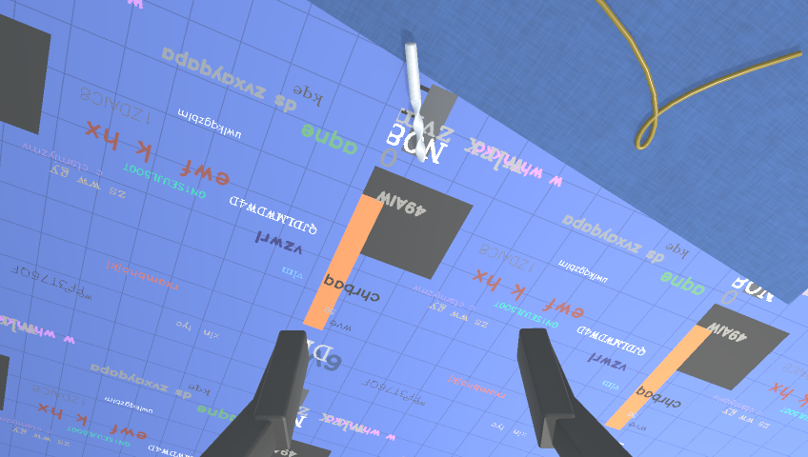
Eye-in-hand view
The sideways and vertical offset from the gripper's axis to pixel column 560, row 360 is 14 centimetres to the right and 25 centimetres down.
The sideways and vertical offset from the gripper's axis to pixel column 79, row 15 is 22 centimetres to the left and 6 centimetres up.
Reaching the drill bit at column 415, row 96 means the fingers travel 0 centimetres to the right, 0 centimetres up and 26 centimetres forward.
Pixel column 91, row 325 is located 45 centimetres from the end effector's fingertips.
